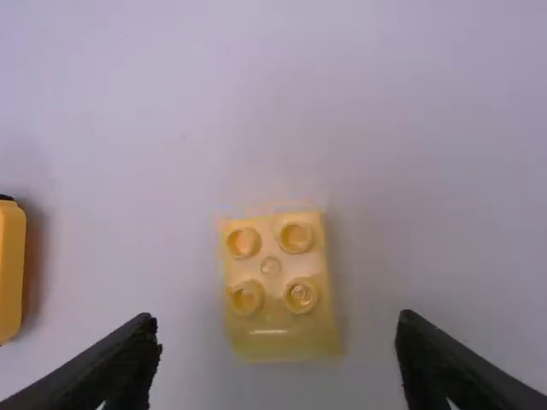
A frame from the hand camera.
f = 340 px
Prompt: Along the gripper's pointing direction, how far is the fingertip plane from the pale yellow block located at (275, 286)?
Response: Looks like 0.007m.

